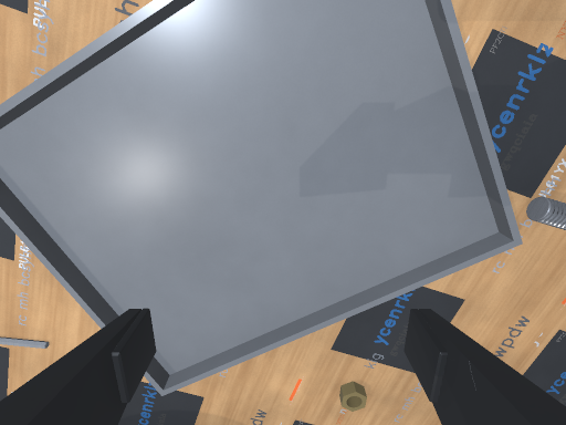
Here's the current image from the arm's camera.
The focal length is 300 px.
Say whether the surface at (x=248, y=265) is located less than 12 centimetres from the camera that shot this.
no
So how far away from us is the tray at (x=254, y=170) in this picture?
18.8 centimetres
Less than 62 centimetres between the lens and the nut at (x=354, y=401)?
yes
